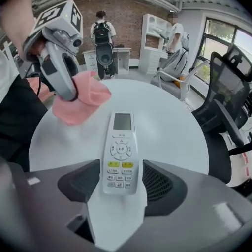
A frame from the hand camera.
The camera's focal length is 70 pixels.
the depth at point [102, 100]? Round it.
About 11 cm
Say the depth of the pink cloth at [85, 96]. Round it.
About 10 cm
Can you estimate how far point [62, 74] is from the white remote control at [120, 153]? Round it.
About 14 cm
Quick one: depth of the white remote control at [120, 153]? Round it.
About 11 cm
